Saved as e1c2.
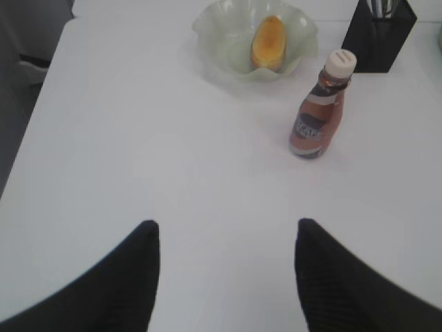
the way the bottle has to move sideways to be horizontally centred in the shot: left.
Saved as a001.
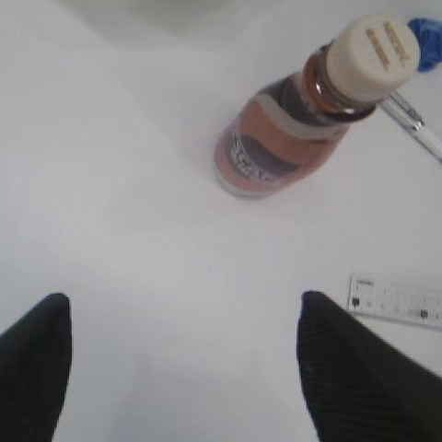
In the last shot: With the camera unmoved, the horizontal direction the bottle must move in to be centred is left.
